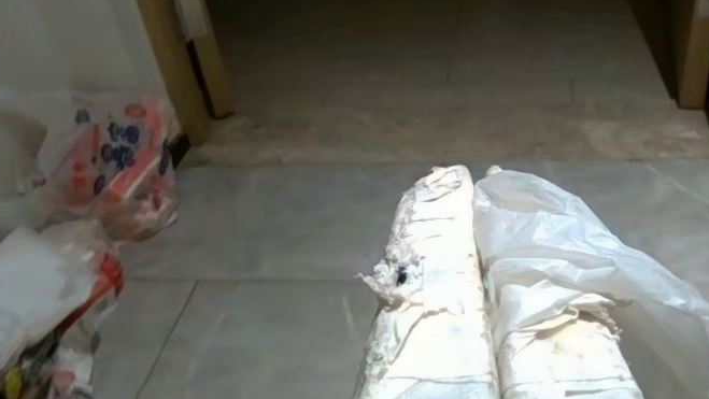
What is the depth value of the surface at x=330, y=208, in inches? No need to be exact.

53 inches.

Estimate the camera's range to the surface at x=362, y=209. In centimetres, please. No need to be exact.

134 centimetres.

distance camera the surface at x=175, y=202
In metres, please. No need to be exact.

1.40 metres.

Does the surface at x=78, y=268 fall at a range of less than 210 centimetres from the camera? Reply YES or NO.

YES.

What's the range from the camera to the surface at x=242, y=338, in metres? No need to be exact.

1.11 metres.

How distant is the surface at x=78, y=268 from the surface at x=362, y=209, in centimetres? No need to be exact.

51 centimetres.

